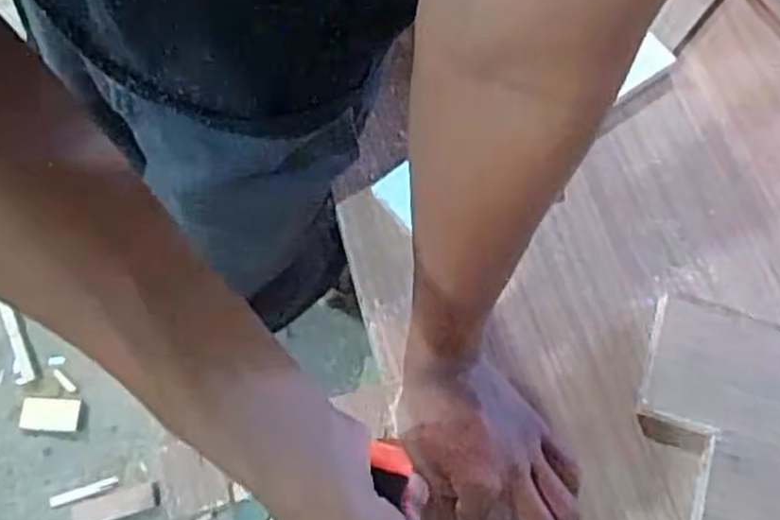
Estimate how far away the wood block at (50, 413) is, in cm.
125.1
